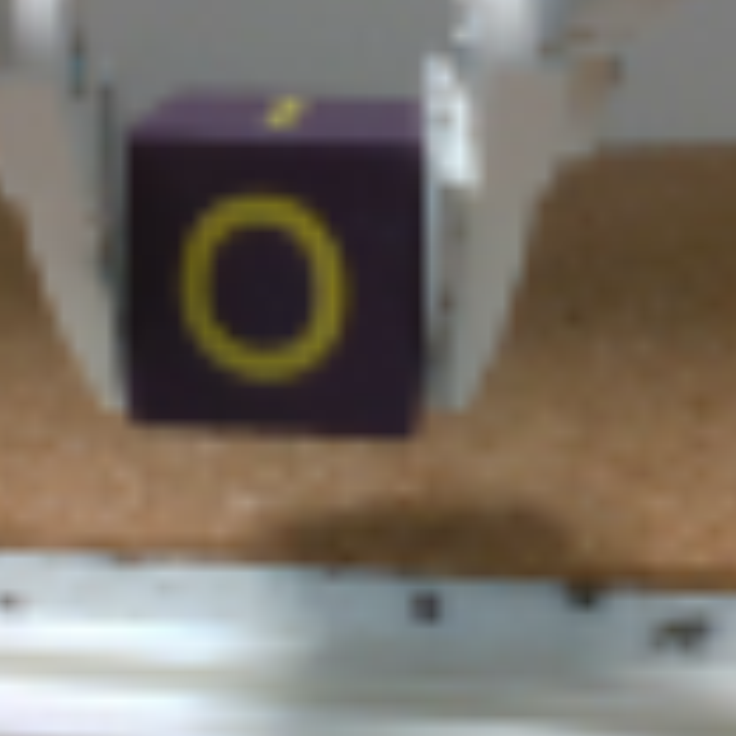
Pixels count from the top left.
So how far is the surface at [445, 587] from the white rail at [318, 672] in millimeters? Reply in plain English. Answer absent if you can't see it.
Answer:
Looks like 19 millimetres.
